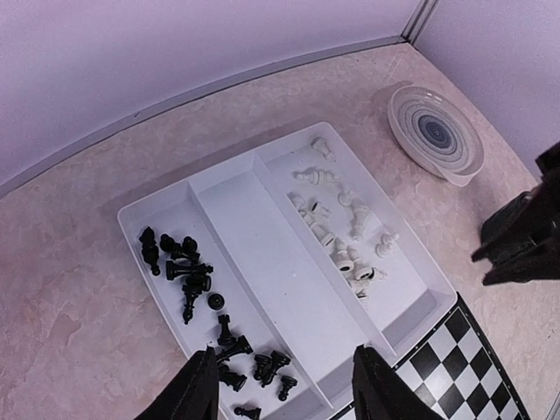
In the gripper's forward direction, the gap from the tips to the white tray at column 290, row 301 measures 16.8 centimetres.
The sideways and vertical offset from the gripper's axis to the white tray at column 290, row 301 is 1.0 centimetres to the right and 12.7 centimetres down.
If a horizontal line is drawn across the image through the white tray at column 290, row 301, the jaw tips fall below it.
